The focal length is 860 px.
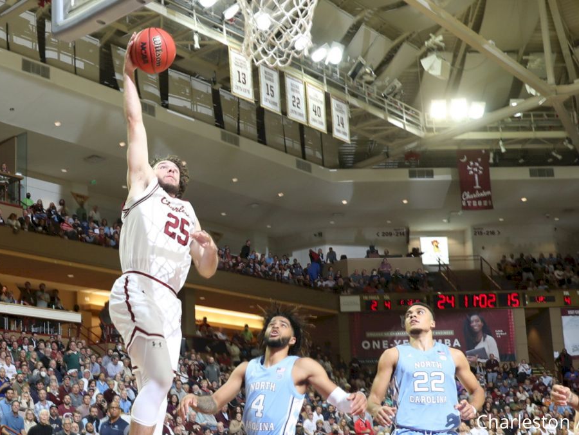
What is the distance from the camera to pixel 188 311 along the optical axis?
2879cm

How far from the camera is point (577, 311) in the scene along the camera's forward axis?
3275 cm

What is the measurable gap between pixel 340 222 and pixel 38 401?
2419cm

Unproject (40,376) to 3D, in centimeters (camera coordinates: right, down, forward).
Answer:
(-460, 294, 1573)

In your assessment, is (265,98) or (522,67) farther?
(522,67)

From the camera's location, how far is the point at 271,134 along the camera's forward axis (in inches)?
1164

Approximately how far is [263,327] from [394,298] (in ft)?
83.3

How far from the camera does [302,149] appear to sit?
3106 centimetres

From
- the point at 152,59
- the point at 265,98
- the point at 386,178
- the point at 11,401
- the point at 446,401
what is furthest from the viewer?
the point at 386,178

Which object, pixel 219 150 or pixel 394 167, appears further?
pixel 394 167

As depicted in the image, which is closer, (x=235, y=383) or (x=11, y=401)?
(x=235, y=383)

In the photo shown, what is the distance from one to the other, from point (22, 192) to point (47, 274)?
3.41 m

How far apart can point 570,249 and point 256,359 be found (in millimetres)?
35005

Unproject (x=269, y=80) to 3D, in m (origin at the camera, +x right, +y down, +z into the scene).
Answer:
(-0.52, -3.51, 22.10)

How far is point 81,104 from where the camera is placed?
23692 millimetres

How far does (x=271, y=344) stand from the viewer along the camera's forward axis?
687cm

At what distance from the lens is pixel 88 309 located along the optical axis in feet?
99.7

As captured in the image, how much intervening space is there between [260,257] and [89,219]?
7.54 m

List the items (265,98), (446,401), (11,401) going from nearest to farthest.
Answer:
1. (446,401)
2. (11,401)
3. (265,98)

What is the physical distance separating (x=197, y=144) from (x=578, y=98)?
1433 cm

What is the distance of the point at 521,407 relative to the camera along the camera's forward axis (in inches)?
938

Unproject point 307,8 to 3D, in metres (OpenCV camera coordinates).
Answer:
(0.28, -3.16, 12.99)

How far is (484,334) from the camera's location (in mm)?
31443
